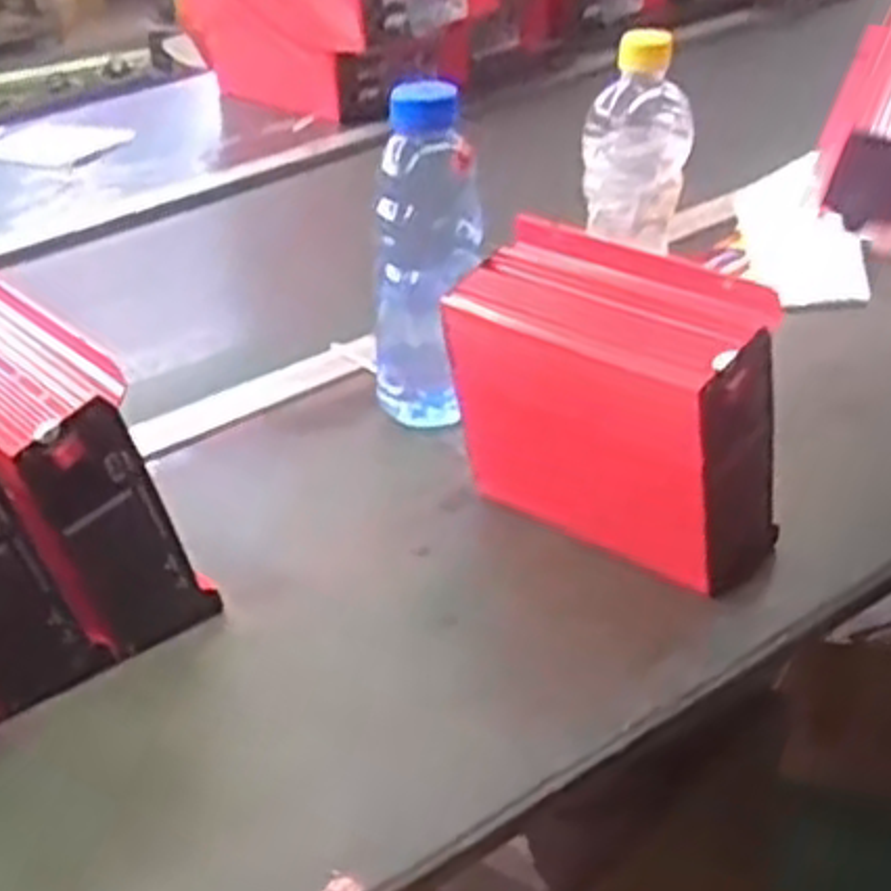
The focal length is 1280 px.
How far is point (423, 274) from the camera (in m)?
0.820
